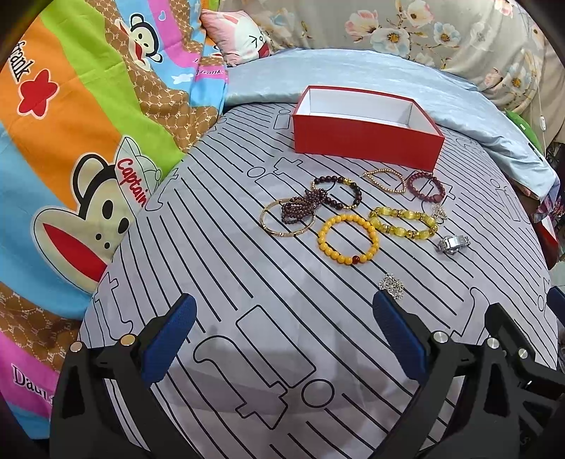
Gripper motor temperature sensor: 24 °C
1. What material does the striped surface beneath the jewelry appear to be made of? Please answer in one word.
Fabric
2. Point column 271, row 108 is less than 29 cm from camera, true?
no
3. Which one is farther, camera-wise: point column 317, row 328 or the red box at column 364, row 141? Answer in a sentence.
I think the red box at column 364, row 141.
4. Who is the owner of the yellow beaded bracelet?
The photo does not reveal who owns the bracelet.
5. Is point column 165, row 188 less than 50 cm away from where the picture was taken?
yes
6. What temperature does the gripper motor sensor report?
The gripper motor sensor reports a temperature of 24 °C.
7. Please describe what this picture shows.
The picture shows an open box with a white interior and several bracelets and other pieces of jewelry on a striped fabric surface, with colorful cartoon-patterned fabric on the left and parts of a dark gripper in the foreground.
